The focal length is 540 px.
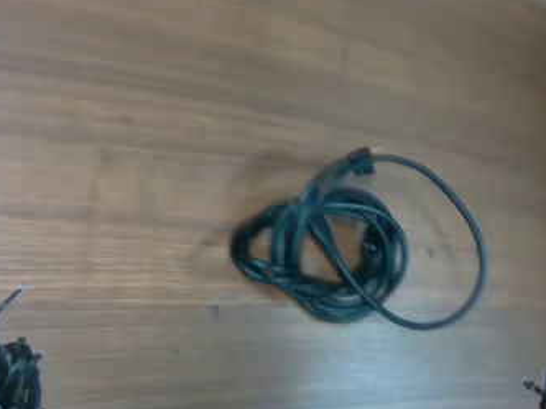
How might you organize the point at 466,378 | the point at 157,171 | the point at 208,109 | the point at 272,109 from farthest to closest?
the point at 466,378, the point at 272,109, the point at 208,109, the point at 157,171

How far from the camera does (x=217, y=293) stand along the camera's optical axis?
15.12 inches

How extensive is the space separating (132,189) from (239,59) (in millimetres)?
141

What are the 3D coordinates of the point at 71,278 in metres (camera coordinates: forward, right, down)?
(0.340, -0.125, 0.046)

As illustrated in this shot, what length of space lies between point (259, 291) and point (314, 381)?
82 millimetres

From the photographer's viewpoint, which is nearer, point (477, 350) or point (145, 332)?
point (145, 332)

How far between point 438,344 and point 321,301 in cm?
13.9

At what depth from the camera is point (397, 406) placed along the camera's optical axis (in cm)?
44.0

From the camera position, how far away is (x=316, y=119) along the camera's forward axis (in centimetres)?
45.8

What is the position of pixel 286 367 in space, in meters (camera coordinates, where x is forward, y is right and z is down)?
(0.399, 0.011, 0.120)

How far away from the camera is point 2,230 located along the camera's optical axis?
326mm

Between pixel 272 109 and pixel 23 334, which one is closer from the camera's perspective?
pixel 23 334

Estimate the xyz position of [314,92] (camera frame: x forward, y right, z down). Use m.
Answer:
(0.463, 0.037, -0.098)

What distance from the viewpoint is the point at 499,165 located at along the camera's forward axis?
56.8 cm

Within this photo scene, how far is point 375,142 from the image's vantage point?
1.595ft

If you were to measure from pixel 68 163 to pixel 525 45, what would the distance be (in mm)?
559

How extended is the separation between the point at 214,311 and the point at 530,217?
385 mm

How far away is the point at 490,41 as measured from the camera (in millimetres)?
606

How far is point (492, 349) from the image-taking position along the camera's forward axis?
0.508m

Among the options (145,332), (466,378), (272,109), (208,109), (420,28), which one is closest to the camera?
(145,332)

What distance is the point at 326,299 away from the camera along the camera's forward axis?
41.0 centimetres

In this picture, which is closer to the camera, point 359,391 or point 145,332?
point 145,332

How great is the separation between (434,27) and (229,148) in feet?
0.971
